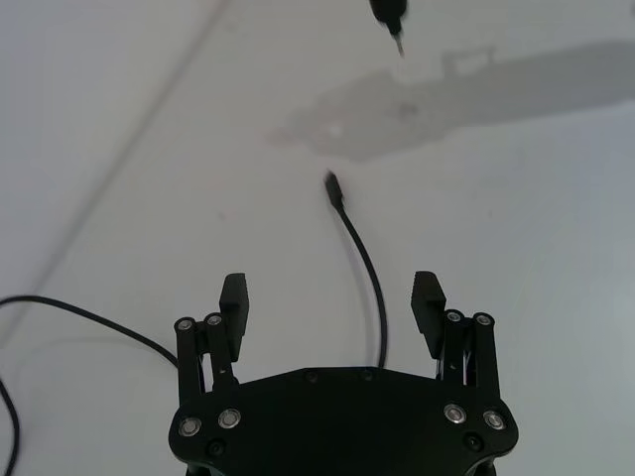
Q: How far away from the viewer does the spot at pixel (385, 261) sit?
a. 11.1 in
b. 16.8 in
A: a.
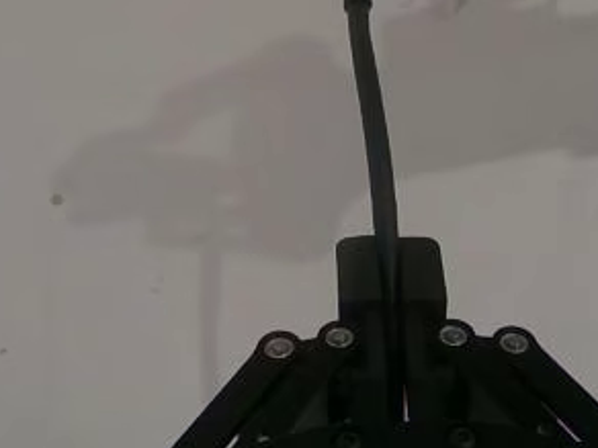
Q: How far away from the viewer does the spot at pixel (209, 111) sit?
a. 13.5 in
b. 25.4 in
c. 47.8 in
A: a.
